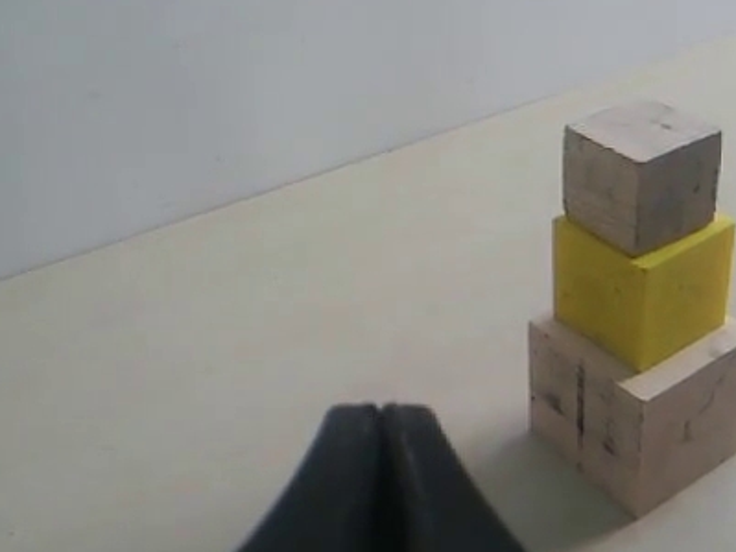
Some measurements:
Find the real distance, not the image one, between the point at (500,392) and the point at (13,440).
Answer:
0.293 m
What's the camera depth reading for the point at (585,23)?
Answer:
0.855 m
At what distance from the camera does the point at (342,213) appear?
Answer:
0.736 m
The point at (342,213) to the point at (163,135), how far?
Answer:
0.154 m
